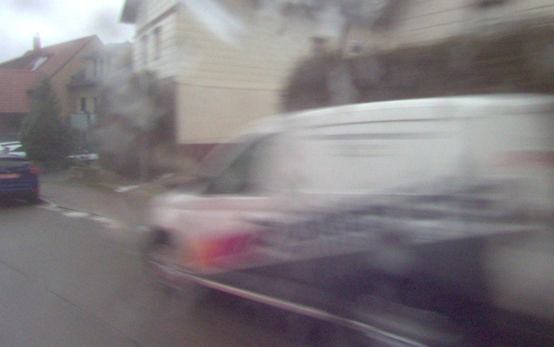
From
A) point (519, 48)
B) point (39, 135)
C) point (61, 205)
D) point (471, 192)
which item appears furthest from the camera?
point (39, 135)

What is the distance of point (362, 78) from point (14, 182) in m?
10.4

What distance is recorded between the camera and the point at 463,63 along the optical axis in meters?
5.70

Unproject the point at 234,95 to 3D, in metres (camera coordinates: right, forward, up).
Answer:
(-1.56, 16.20, 2.83)

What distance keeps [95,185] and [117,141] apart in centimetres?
353

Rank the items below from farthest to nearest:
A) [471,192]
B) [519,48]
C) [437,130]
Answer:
1. [519,48]
2. [437,130]
3. [471,192]

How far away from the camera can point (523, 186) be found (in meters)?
2.16

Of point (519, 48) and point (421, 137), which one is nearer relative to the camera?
point (421, 137)

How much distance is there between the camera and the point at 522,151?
7.17ft

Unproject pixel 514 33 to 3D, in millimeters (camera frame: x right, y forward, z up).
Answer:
(3087, 5289, 1765)

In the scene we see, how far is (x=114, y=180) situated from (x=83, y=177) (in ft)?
9.91

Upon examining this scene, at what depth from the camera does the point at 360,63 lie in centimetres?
733

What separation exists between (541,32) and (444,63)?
4.22ft

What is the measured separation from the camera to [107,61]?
33.1 metres

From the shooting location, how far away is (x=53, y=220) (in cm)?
1075

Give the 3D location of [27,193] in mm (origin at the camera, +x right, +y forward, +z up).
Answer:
(-6893, 12928, -504)

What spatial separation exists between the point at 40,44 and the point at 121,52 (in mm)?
21134

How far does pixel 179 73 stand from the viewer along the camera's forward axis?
605 inches

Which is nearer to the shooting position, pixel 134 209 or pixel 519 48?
pixel 519 48

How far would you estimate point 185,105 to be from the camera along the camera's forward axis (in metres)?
15.4

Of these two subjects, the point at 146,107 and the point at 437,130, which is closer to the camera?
the point at 437,130

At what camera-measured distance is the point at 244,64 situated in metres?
16.5

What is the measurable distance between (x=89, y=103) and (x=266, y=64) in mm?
25836
